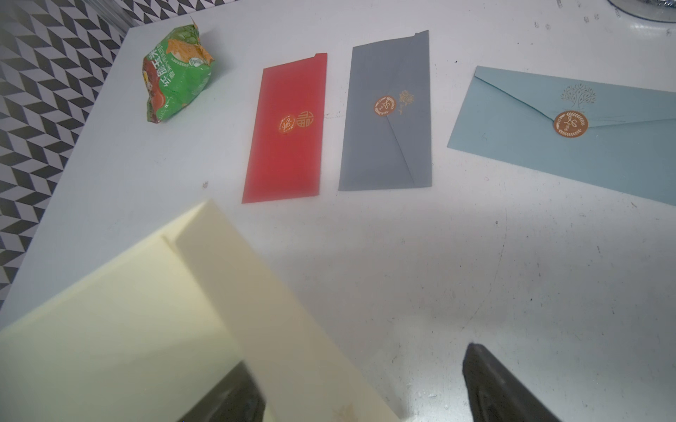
To be aimed dead at the round orange seal at pixel (571,123), I should move in my camera view up.
To be aimed dead at the gold seal at pixel (287,123), I should move in my camera view up.
To be aimed dead at the light blue envelope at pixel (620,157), I should move in my camera view up.
The approach-axis offset between the TCP and the round orange seal at pixel (571,123) is 0.195 metres.
